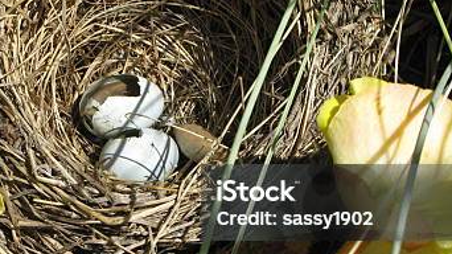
Input: how far away is the white egg located at (120, 105) from the camera in this shot
A. 81 cm
B. 237 cm
C. 139 cm
D. 47 cm
Output: D
